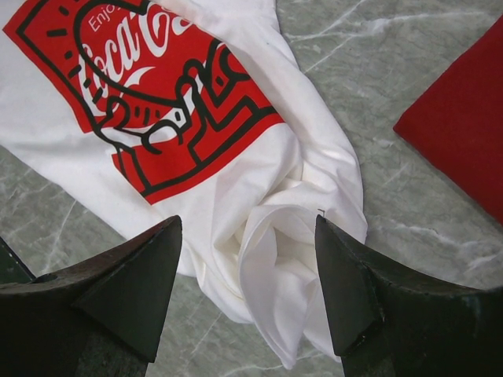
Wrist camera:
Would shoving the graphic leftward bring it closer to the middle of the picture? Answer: No.
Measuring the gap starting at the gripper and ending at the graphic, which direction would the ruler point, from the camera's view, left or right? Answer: Left.
